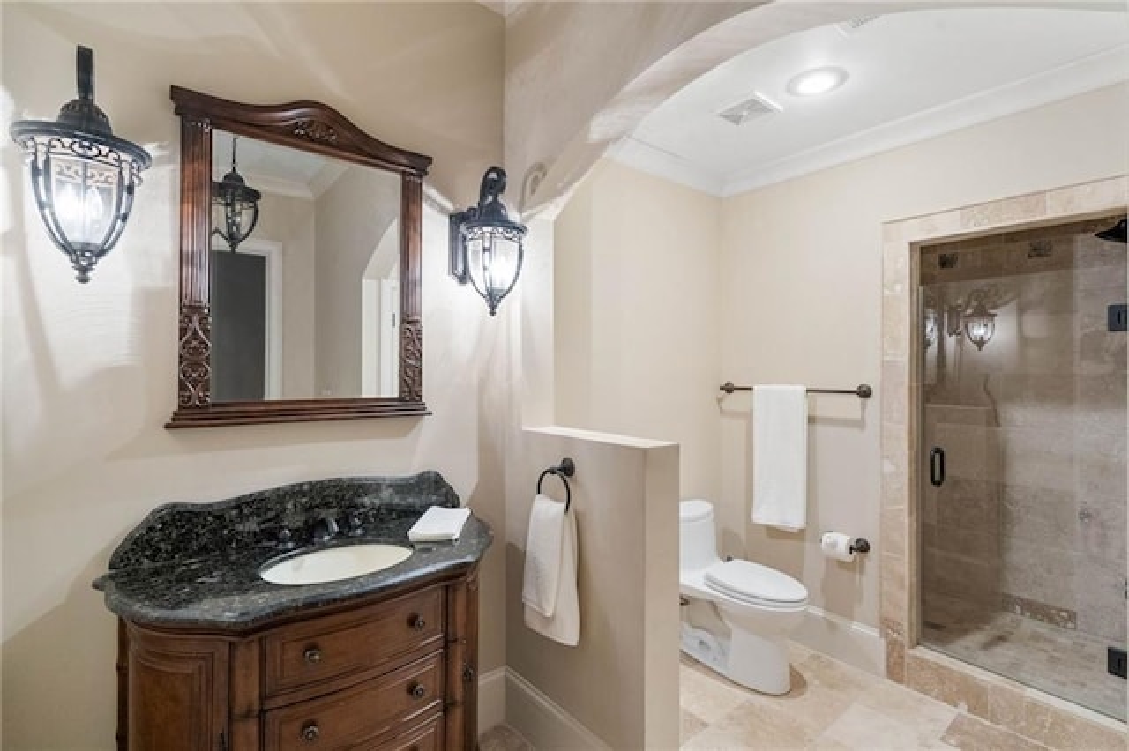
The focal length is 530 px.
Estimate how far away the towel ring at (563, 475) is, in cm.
180.8
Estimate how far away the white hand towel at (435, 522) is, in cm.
161.3
